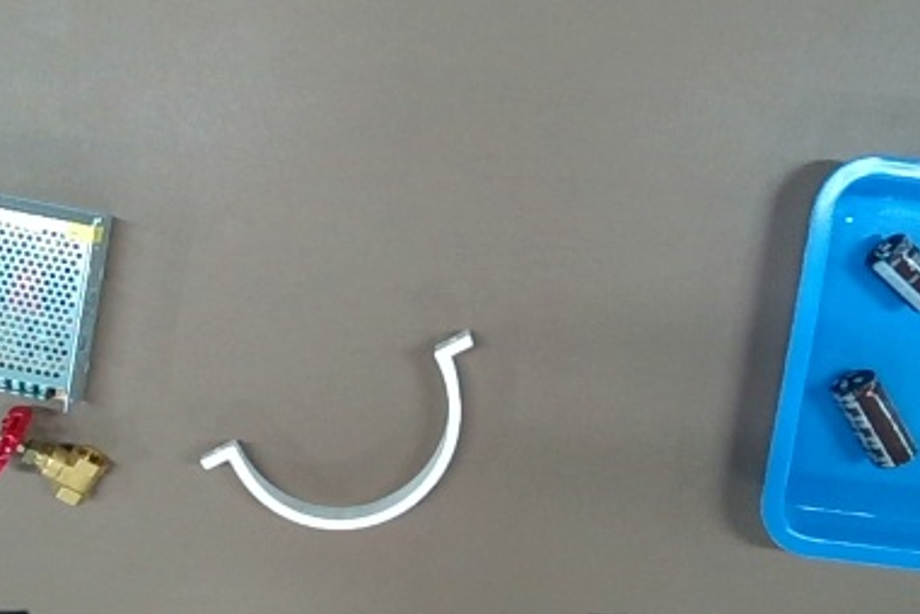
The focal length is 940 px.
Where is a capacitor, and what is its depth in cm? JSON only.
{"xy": [860, 397], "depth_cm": 60.3}
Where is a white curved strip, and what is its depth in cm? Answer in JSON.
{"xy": [385, 508], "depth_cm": 62.7}
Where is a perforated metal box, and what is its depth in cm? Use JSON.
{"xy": [18, 264], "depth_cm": 59.8}
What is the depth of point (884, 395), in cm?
60.5
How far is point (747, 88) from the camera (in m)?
0.61
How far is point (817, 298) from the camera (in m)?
0.59
